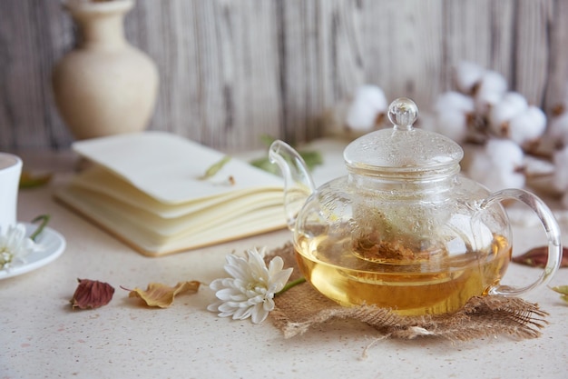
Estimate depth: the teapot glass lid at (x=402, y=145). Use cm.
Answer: 74.3
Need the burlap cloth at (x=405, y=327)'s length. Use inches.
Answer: 6.9
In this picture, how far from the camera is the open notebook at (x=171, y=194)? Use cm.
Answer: 92.7
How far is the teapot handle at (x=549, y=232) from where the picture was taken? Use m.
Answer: 0.718
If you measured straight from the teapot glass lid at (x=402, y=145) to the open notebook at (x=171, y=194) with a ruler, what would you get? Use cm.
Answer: 25.2
